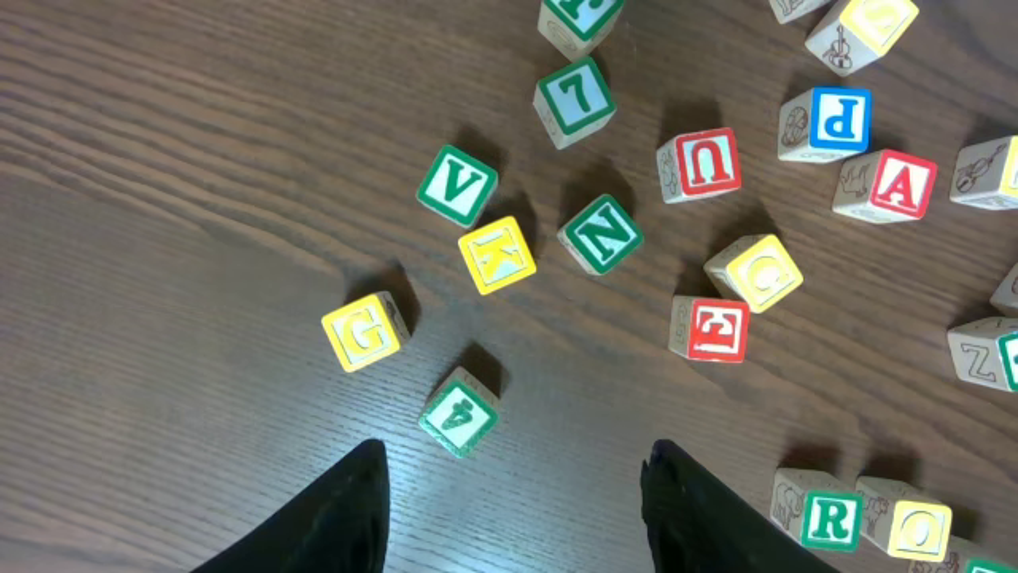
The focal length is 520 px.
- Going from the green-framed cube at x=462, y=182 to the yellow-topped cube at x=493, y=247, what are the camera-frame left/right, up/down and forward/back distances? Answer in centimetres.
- Right by 1.5 cm / down by 3.1 cm / forward by 0.2 cm
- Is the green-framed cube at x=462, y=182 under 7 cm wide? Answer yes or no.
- Yes
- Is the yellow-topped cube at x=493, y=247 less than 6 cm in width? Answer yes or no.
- Yes
